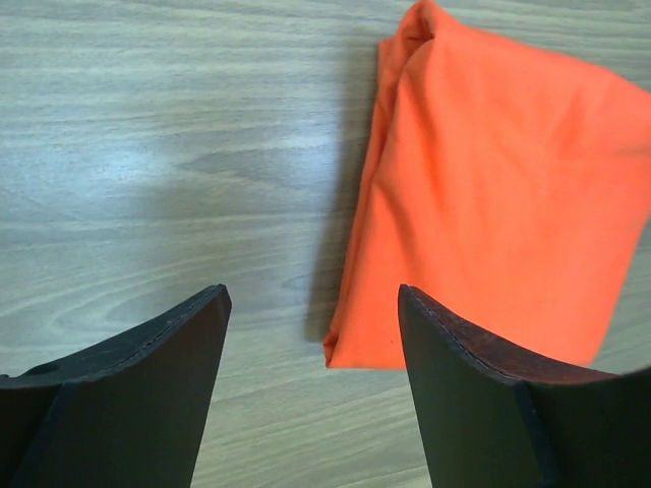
**Question:** What depth does the camera see the orange cloth at x=505, y=193 at (inches)? Round it. Number only.
**Answer:** 9

**Question:** How far must I translate sideways so my jaws align with the orange cloth at x=505, y=193 (inches)? Round it.
**Answer:** 4 to the right

